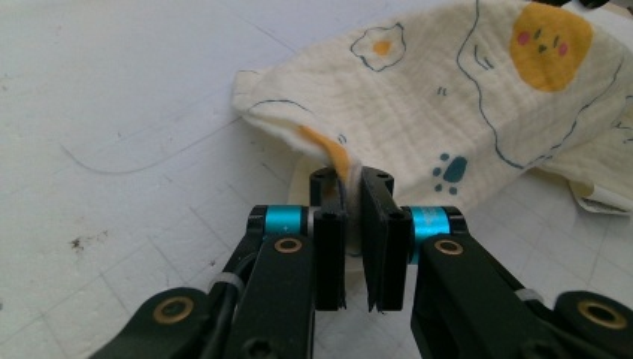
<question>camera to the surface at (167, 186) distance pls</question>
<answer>The depth is 145 mm.</answer>
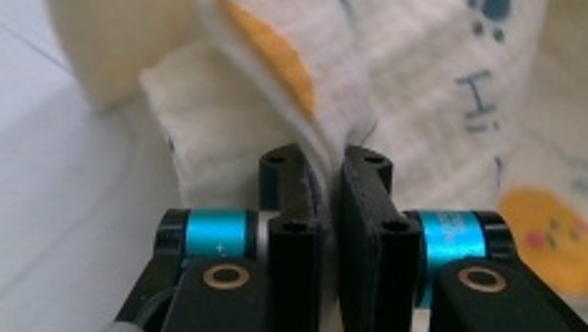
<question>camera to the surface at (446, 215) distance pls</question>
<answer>The depth is 87 mm.</answer>
